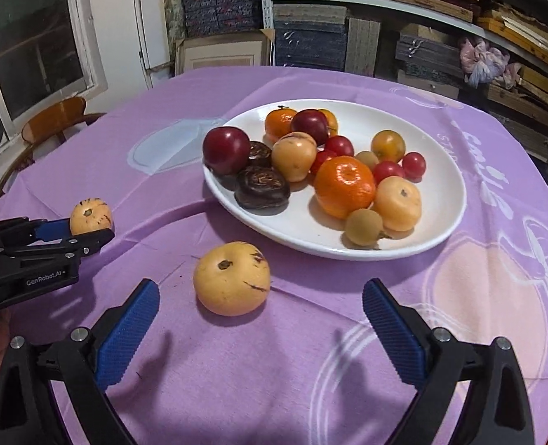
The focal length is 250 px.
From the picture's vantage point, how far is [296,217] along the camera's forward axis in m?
0.20

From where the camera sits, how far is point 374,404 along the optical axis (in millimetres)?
109

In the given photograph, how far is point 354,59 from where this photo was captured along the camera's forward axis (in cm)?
108.2

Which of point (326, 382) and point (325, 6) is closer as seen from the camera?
point (326, 382)

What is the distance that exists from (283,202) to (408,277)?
0.11 meters

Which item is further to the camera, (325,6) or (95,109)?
(95,109)

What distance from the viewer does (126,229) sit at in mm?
203

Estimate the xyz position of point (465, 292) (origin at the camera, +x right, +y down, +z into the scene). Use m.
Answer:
(0.150, 0.056, 0.150)

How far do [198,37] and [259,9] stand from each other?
0.42 meters

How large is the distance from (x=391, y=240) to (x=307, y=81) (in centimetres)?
46.1

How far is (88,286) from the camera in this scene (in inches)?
6.31

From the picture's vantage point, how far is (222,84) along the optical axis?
0.51 metres

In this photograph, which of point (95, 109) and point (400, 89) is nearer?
point (400, 89)

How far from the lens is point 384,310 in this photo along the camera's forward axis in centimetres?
9.0

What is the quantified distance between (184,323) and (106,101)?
1429 mm

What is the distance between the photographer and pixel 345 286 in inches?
6.50

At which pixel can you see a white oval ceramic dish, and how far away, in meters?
(441, 204), 0.191 meters

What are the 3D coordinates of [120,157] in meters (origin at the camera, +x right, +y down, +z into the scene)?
(-0.217, -0.091, 0.303)
